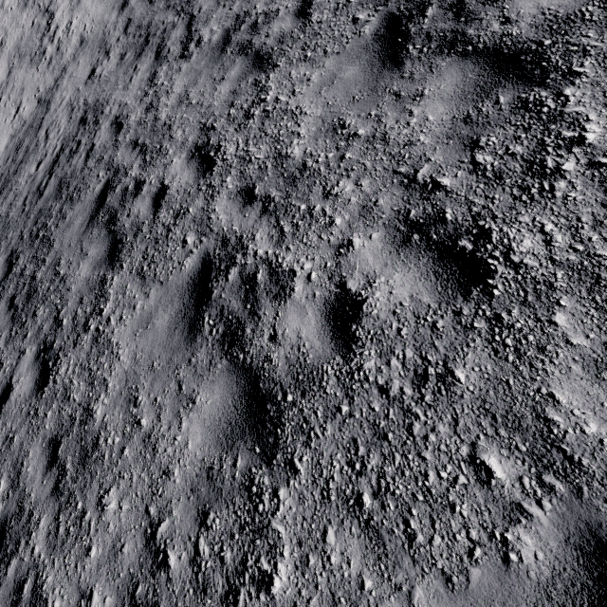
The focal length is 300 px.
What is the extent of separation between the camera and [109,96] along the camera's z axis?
8297 millimetres

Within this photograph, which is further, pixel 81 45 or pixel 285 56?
pixel 81 45

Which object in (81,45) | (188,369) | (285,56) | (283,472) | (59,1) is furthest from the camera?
(59,1)

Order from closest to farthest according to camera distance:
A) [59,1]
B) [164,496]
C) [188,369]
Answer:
[164,496] → [188,369] → [59,1]

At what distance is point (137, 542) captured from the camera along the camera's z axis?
9.21ft

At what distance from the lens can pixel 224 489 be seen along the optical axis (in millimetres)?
2627

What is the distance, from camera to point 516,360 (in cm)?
204

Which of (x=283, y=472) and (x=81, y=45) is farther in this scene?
(x=81, y=45)

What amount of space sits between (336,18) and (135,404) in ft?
20.5

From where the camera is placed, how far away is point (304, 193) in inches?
141

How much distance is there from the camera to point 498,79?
2.97m

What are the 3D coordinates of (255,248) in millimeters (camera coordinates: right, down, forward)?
(-569, -659, 3604)

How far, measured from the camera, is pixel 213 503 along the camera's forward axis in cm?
262

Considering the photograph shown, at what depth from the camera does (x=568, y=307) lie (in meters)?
2.02

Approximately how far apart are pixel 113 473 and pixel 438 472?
10.8ft

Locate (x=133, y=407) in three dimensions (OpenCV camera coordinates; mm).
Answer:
(-1970, 1202, 3512)

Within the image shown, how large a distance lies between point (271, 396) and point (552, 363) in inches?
82.9

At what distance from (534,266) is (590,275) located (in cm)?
31

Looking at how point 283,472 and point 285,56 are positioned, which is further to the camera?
point 285,56

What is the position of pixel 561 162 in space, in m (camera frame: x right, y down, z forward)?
(2.04, -1.11, 2.40)

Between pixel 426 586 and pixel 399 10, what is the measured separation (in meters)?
6.10

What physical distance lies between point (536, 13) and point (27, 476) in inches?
310

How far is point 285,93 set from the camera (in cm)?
456
